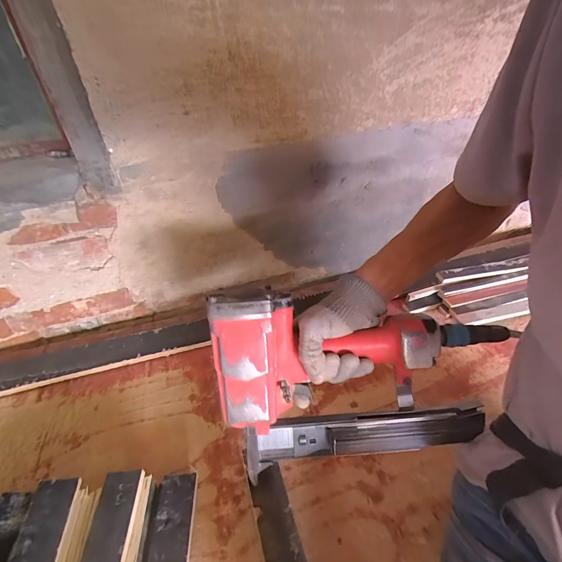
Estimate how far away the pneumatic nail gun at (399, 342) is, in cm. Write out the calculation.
Edges: (216, 374), (518, 337)
Physical span ~ 38.0 cm
Span in pixels = sqrt((518 - 216)**2 + (374 - 337)**2) = 304 px
Focal length ~ 310 px
Distance = focal length * physical span / span in pixels = 310 * 38.0 / 304 = 38.8 cm
